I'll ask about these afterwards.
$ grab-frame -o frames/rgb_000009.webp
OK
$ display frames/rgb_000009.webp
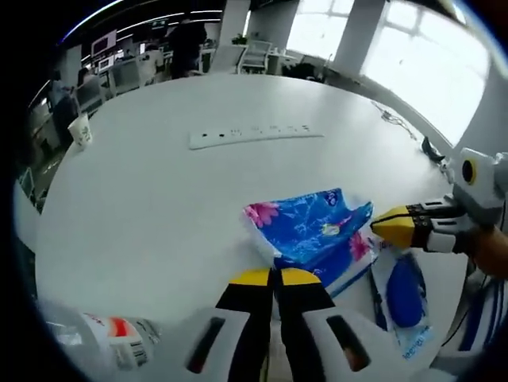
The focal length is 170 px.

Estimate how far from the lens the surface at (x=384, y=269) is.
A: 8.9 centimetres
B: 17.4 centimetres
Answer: B
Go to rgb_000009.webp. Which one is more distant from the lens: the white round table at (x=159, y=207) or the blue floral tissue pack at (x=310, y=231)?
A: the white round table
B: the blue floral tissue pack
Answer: A
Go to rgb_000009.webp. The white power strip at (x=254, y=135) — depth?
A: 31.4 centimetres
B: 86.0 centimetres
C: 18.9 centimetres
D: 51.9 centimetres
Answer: A
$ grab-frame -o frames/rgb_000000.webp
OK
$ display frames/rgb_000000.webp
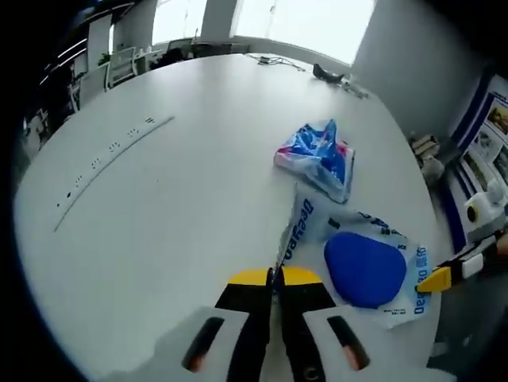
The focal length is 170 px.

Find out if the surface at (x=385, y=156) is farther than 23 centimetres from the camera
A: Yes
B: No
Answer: A
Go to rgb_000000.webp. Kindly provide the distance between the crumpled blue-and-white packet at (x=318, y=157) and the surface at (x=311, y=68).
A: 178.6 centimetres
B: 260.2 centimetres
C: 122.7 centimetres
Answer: C
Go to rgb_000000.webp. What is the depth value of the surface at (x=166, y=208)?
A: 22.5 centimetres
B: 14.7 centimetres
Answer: B
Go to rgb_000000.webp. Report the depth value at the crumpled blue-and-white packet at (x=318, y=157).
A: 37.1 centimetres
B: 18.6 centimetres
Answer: B
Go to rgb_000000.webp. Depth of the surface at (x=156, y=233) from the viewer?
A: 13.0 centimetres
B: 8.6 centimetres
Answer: A
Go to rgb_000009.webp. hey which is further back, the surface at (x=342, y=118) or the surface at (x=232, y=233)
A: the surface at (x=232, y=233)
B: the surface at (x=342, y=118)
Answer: B
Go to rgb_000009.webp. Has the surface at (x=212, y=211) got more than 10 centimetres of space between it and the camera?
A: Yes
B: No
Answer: A
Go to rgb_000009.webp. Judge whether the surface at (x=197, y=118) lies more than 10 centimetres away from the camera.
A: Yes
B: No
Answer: A
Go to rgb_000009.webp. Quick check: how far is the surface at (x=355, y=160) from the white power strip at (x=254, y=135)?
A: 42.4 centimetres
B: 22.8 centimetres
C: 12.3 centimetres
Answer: B
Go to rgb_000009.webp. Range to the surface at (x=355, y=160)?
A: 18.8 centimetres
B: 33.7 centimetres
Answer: B
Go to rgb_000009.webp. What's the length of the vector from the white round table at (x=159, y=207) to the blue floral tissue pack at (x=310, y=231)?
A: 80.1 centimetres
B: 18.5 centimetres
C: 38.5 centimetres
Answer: B
